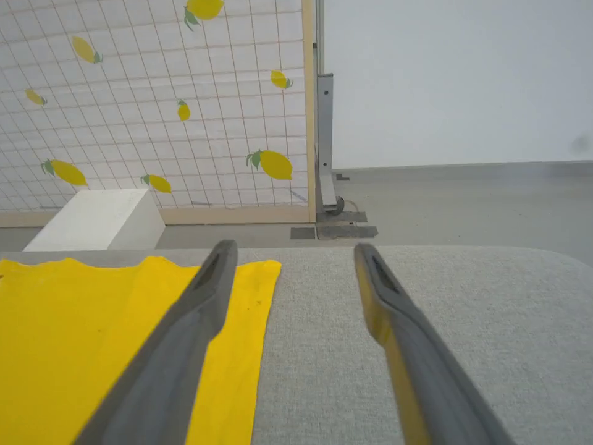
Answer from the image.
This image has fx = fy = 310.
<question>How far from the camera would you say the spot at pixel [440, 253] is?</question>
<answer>Roughly 349 mm from the viewpoint.</answer>
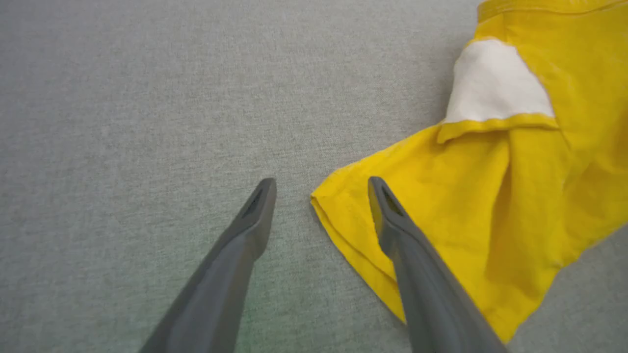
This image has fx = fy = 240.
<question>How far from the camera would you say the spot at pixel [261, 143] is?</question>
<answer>Roughly 139 mm from the viewpoint.</answer>
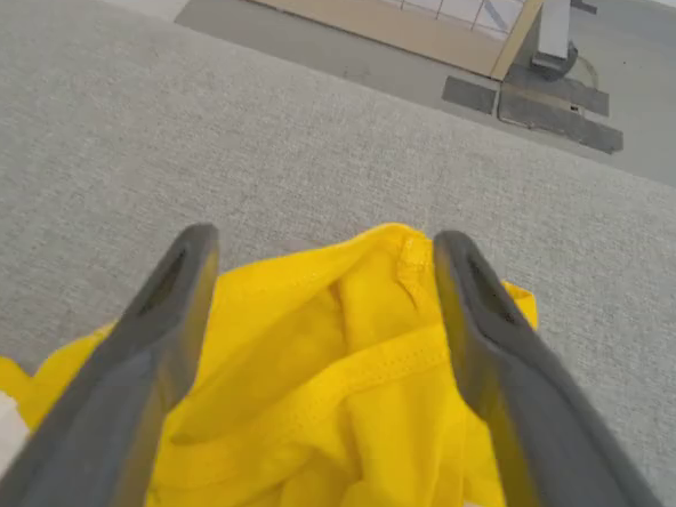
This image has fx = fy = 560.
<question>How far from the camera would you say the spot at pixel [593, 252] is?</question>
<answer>Roughly 242 mm from the viewpoint.</answer>
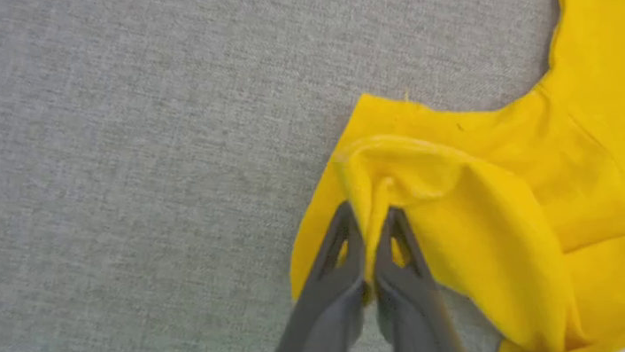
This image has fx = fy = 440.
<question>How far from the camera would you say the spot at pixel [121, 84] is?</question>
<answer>Roughly 141 mm from the viewpoint.</answer>
